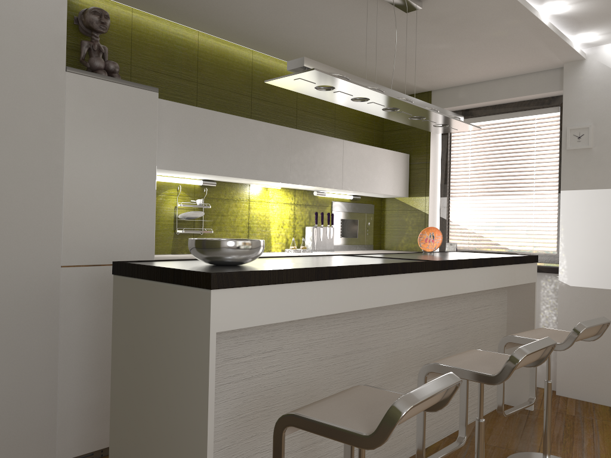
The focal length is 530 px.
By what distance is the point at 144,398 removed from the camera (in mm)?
1979

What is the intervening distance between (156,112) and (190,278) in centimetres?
161

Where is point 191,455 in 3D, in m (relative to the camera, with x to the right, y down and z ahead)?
(-0.38, 0.76, 1.77)

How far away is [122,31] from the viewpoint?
3405mm

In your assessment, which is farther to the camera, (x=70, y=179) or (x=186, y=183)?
(x=186, y=183)

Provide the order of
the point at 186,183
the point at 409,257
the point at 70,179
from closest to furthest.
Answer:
the point at 70,179
the point at 409,257
the point at 186,183

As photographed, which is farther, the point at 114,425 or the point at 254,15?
the point at 254,15

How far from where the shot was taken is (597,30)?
3782 mm

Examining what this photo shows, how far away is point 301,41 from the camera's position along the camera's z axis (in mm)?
3895

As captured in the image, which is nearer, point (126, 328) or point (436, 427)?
point (126, 328)

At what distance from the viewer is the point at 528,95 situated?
14.9ft

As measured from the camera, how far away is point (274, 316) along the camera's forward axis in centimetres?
192

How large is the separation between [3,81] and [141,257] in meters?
1.11

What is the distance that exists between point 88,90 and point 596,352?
3977 mm

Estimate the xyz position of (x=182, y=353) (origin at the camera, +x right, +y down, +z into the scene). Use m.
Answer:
(-0.42, 0.43, 1.82)

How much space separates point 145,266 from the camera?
1.98 meters

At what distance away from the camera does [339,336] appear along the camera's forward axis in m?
2.53

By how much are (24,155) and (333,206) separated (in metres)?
2.91

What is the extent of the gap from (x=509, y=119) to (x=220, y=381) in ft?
45.3

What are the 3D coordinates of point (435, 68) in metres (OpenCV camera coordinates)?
(1.10, -1.35, 4.46)

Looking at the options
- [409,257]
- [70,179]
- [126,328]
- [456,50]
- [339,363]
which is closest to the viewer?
[126,328]

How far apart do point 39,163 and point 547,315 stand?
3.93m

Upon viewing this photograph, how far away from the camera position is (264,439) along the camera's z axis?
218cm
